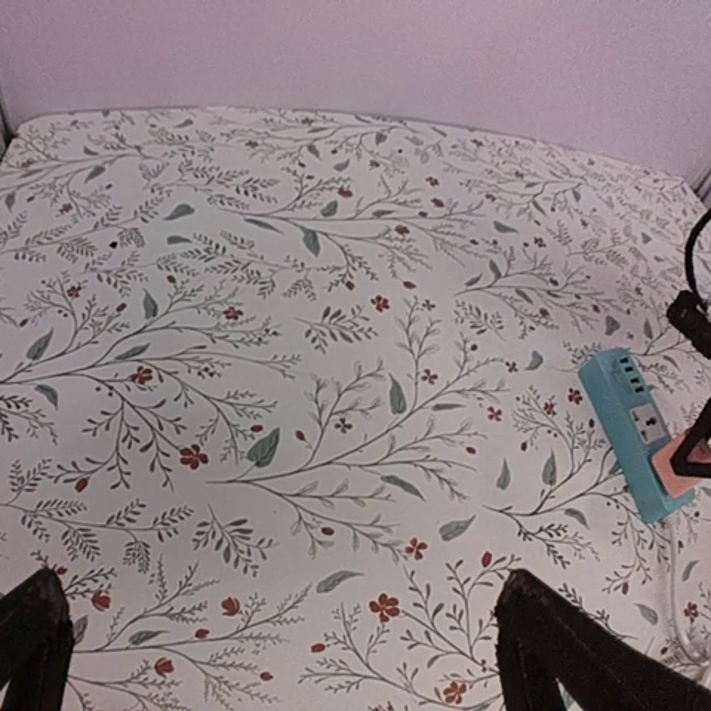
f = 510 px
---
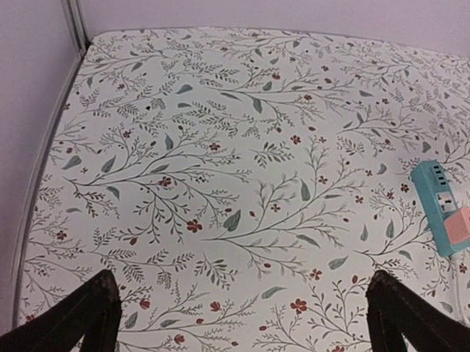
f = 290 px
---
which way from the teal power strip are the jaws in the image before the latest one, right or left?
left
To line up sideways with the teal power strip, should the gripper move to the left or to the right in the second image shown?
right
